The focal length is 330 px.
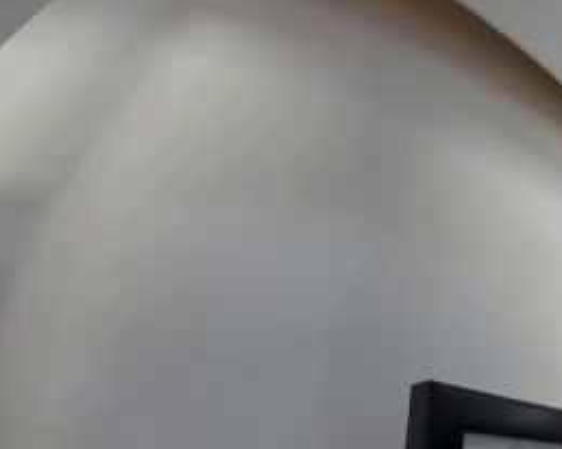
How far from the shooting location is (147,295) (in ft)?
0.572

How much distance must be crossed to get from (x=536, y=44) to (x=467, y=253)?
0.260 meters

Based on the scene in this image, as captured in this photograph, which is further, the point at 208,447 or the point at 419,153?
the point at 419,153

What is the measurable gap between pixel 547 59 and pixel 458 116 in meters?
0.139

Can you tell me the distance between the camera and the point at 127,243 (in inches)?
7.40

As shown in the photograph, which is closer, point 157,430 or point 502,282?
point 157,430

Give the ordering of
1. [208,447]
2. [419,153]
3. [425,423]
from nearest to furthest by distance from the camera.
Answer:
1. [425,423]
2. [208,447]
3. [419,153]

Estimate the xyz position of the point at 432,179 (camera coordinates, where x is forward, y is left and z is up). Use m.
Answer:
(0.238, -0.109, 0.039)

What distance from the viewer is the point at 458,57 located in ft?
1.108

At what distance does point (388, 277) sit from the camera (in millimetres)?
192

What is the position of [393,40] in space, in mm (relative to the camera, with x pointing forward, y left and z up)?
(324, -96, 191)

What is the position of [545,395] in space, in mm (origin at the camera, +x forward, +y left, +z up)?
(155, -180, -112)

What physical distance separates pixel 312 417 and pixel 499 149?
0.940 feet

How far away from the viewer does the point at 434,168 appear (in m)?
0.244

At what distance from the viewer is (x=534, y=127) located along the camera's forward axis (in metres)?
0.309

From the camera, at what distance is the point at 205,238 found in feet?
0.633

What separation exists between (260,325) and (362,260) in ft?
0.235

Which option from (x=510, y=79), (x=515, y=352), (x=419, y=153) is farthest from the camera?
(x=510, y=79)

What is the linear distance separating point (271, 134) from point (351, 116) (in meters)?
0.064

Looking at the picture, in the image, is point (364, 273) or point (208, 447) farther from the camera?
point (364, 273)

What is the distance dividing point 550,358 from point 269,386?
0.204 m

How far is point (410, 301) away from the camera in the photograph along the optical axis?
0.605ft

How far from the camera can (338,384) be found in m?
0.156
